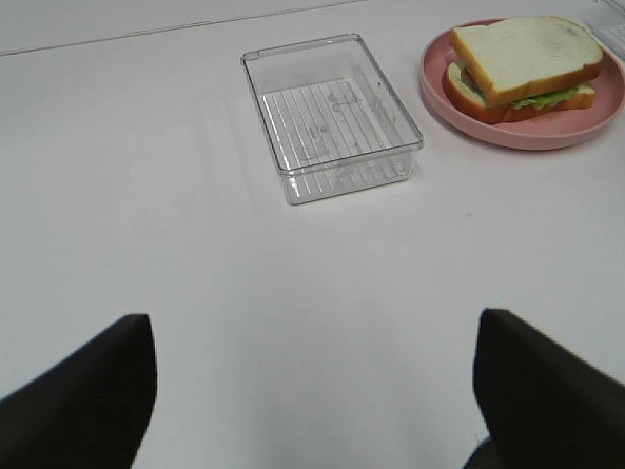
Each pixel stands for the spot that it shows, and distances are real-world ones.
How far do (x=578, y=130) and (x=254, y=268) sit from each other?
351 millimetres

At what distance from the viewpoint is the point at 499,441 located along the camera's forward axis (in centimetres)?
11.1

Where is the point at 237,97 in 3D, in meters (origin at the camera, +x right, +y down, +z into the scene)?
(-0.084, -0.153, 0.575)

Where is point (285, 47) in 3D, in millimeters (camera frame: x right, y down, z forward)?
(-29, -199, 547)

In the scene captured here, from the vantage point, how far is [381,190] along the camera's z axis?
485 mm

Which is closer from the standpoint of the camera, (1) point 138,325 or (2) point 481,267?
(1) point 138,325

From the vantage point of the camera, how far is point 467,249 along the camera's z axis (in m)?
0.440

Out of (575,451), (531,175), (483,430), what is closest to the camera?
(575,451)

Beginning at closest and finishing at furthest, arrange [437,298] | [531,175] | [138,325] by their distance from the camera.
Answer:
[138,325] → [437,298] → [531,175]

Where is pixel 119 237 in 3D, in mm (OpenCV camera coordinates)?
(-168, 3, 456)

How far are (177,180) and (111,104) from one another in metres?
0.148

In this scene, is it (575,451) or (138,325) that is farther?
(138,325)

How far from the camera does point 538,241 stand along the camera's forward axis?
44.3 centimetres

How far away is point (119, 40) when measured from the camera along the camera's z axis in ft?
2.138

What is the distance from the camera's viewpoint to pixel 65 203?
48.1 cm

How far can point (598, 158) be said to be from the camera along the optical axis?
503mm

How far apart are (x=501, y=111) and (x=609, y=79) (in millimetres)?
129

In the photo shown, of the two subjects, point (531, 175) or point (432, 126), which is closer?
point (531, 175)

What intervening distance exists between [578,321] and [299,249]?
221mm

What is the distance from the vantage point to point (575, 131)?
0.519 m

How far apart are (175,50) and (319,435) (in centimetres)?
49.1

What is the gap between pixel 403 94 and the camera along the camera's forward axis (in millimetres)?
574
